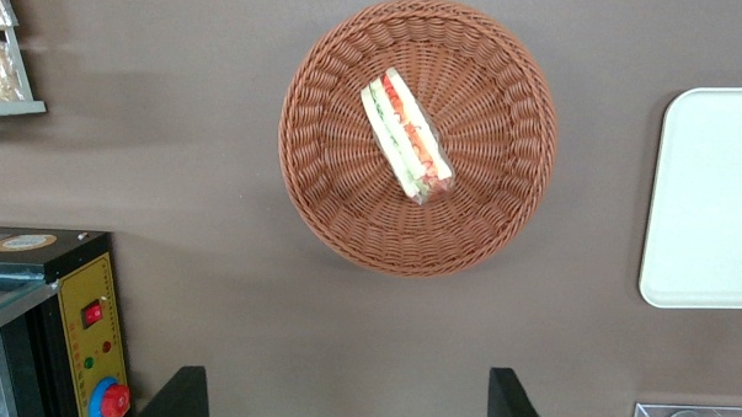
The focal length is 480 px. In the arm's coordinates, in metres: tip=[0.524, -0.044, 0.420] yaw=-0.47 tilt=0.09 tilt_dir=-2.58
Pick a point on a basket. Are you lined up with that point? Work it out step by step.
Basket: pixel (478, 83)
Going straight down, the gripper lands at: (391, 181)
Offset right in the image: about 0.097 m
Offset up in the image: about 0.110 m
Image right, in the arm's axes = (cos(yaw), sin(yaw)) = (cos(-0.47), sin(-0.47)) = (0.892, -0.453)
Image up, in the arm's axes = (-sin(yaw), cos(yaw)) = (0.453, 0.892)
Move = offset right * image right + offset up * image up = 0.097 * (0.892, -0.453) + 0.110 * (0.453, 0.892) = (0.136, 0.054) m
New position = tip + move = (0.524, -0.044) + (0.136, 0.054) = (0.660, 0.010) m
Distance to move = sqrt(0.136^2 + 0.054^2) = 0.146 m
Lined up (within 0.02 m)? 0.146 >= 0.02, so no
